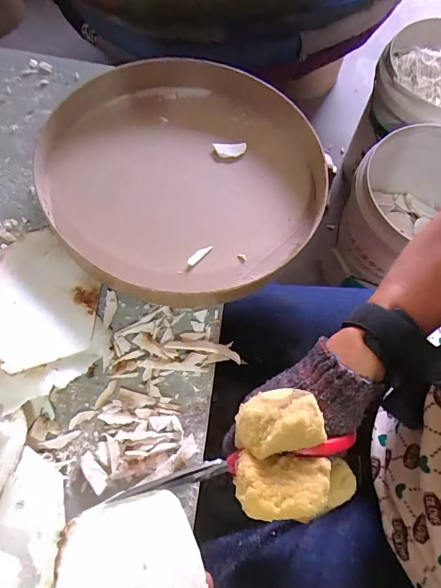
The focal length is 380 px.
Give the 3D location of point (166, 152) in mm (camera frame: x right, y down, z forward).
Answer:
(-64, -169, 456)

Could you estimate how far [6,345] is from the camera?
1.047ft

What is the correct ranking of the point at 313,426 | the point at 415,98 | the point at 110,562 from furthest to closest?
1. the point at 415,98
2. the point at 110,562
3. the point at 313,426

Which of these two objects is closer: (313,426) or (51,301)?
(313,426)

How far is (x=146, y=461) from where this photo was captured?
0.327 metres

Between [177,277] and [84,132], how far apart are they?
209 mm

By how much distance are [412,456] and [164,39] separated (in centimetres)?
79.8

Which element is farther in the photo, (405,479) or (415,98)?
(415,98)

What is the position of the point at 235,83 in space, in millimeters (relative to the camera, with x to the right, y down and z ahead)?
(19, -255, 465)

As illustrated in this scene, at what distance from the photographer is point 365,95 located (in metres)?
1.082

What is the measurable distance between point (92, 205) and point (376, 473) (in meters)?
0.377

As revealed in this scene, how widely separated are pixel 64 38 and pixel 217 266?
119.0 cm

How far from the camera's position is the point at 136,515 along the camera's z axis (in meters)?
0.281

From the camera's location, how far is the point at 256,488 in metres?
0.233

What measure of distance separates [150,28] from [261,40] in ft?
0.697

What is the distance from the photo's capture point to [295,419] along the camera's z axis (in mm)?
237

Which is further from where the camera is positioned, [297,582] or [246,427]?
[297,582]

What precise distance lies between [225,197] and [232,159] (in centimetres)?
5.5

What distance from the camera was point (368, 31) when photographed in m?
0.771

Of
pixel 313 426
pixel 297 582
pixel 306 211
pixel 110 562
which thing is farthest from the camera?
pixel 306 211

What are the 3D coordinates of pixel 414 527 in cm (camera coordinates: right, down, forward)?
(13.7, 16.5, 27.1)

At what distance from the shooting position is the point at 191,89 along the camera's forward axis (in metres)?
0.482

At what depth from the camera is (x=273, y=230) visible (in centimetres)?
42.6
